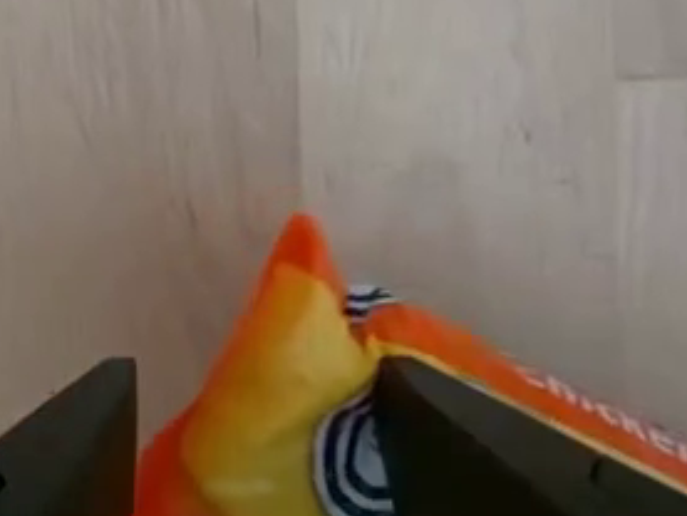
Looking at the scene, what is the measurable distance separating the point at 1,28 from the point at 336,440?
82mm

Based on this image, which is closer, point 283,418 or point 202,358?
point 283,418

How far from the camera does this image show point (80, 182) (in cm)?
12.2

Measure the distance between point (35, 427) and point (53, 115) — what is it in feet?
0.203

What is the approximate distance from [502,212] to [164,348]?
56mm

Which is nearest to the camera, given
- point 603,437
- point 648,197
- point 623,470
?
point 623,470

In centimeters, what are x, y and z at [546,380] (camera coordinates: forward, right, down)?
(11.1, 2.5, 1.6)

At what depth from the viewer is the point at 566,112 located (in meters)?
0.126

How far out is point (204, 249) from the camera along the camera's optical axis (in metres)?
0.124

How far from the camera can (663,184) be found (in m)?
0.127

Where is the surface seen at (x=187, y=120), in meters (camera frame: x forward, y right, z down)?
(0.122, -0.025, -0.022)

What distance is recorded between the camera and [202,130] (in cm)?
12.3

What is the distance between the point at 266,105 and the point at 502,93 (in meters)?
0.035

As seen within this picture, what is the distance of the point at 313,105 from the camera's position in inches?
4.86

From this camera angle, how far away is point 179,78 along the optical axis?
0.400 feet

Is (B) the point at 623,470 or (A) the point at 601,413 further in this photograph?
(A) the point at 601,413

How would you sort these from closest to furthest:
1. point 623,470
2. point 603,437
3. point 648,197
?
1. point 623,470
2. point 603,437
3. point 648,197

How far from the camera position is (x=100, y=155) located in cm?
12.2

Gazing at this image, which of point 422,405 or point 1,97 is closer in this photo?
point 422,405

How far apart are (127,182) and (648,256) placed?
0.079m

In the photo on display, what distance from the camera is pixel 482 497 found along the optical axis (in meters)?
0.080

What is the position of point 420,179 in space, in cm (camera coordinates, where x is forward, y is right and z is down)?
(12.5, 1.1, -1.2)
